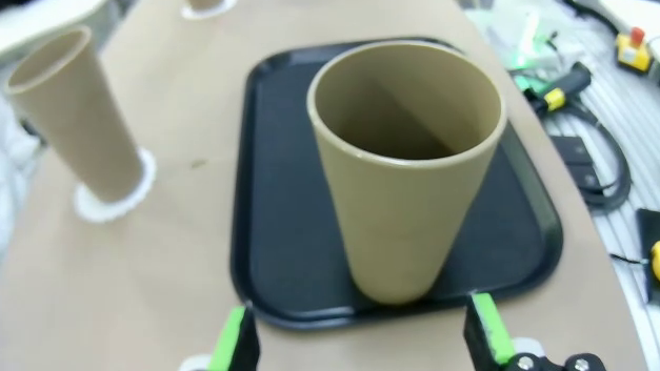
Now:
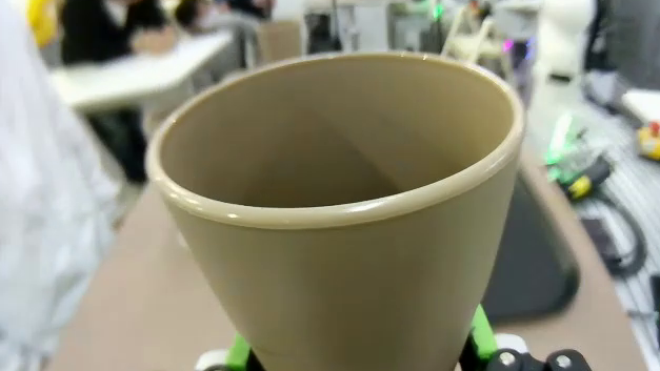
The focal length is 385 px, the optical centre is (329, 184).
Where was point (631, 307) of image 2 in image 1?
[614, 249]
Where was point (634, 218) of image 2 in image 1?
[614, 139]
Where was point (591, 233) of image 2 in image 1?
[565, 159]
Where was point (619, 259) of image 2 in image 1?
[600, 190]
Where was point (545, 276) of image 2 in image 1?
[516, 234]
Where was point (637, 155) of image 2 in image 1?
[614, 64]
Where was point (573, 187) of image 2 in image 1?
[544, 101]
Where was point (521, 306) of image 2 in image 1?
[485, 278]
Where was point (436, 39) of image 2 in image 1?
out of view
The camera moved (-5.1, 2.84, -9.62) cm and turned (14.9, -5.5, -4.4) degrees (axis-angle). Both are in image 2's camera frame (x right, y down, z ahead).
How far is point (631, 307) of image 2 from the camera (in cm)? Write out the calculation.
In image 1: (614, 249)
Lens distortion: too large to triangulate
Estimated depth: about 43.7 cm
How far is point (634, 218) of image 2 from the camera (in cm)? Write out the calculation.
In image 1: (614, 139)
Lens distortion: too large to triangulate
Estimated depth: about 58.2 cm
